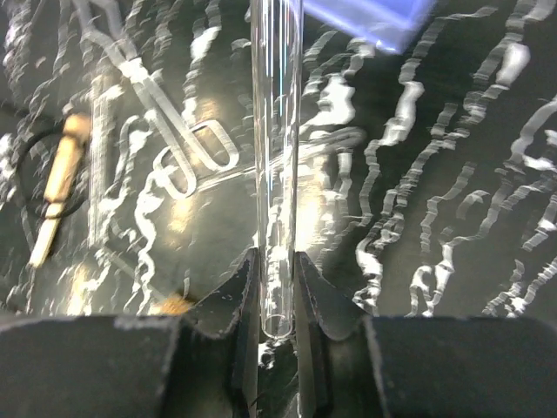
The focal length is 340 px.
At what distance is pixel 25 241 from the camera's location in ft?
1.259

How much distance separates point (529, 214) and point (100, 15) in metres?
0.402

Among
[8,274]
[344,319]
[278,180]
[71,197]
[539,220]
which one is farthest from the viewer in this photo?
[8,274]

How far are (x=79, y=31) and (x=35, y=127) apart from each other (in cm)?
10.9

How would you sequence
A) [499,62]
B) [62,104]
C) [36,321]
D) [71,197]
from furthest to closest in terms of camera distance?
[71,197], [62,104], [499,62], [36,321]

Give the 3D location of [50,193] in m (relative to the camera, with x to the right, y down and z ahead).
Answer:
(-0.234, -0.019, 0.340)

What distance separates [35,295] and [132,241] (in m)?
0.162

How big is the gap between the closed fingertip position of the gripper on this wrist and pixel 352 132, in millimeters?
168

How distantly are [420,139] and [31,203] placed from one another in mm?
399

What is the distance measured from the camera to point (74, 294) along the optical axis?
388mm

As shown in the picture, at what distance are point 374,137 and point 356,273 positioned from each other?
0.121 m

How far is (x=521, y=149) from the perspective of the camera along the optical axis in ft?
0.847

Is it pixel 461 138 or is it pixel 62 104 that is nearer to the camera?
pixel 461 138

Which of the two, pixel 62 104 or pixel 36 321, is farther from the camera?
pixel 62 104

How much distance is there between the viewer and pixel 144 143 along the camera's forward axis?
0.323 metres

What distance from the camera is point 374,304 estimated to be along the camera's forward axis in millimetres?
314

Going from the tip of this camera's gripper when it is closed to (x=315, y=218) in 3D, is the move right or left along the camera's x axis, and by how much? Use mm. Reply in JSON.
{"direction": "right", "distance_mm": 32}

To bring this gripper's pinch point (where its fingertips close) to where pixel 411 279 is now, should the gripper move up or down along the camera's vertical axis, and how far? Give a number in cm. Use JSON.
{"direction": "down", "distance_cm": 4.0}

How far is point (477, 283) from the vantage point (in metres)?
0.290

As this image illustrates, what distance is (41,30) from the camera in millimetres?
316

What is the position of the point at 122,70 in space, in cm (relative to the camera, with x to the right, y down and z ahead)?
(-14.6, -13.0, 30.9)

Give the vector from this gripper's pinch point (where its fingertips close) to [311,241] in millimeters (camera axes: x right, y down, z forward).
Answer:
(28, 7, 163)

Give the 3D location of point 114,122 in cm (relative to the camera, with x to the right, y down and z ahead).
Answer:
(-16.0, -8.6, 32.4)

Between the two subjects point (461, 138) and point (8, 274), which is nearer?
point (461, 138)

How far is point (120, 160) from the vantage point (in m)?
0.333

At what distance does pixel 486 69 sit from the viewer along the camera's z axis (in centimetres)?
25.0

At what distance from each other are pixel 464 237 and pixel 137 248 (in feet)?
1.023
